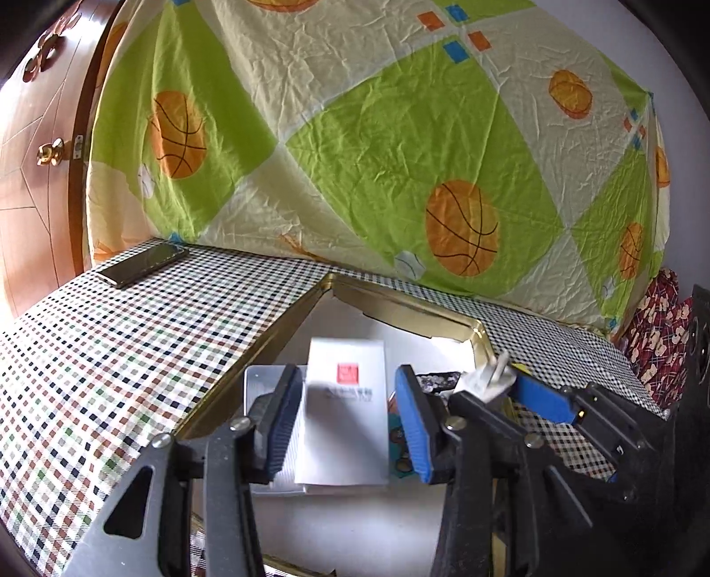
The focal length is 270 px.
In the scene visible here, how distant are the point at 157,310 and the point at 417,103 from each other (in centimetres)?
44.4

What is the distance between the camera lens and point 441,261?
1.429 ft

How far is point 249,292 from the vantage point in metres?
0.339

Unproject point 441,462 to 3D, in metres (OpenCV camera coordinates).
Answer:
(0.027, 0.046, 0.065)

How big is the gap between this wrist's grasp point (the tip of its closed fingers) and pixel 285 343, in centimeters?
12.3

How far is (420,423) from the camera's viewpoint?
0.078 m

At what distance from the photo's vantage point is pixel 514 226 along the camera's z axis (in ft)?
1.309

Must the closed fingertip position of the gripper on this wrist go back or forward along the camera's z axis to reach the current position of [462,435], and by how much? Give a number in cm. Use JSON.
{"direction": "back", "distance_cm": 6.1}

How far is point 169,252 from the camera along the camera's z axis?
1.211 ft

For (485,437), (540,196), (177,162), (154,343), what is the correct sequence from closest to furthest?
(485,437)
(154,343)
(177,162)
(540,196)

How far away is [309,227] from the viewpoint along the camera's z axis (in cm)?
43.3

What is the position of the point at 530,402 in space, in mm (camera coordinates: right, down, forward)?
(105, 57, 121)

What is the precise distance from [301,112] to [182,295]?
0.306 metres

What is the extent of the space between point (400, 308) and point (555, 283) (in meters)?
0.403

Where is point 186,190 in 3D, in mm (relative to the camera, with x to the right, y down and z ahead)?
(-266, -187, 364)

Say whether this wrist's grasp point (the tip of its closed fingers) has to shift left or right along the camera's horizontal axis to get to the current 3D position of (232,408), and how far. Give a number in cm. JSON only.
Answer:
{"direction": "left", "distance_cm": 6.9}

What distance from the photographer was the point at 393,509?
0.129 meters

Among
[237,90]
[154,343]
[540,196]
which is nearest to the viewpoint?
[154,343]

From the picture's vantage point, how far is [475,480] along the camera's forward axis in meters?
0.052

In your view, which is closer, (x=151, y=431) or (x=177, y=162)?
(x=151, y=431)

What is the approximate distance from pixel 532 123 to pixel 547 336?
403mm

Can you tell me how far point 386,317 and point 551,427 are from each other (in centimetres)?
24.3

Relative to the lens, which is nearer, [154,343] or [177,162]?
[154,343]

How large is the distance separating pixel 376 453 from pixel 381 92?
0.425 metres

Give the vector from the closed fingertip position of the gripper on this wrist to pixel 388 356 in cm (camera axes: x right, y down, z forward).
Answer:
(4.3, 2.0, 14.2)

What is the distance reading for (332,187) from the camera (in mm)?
392

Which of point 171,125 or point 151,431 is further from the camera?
point 171,125
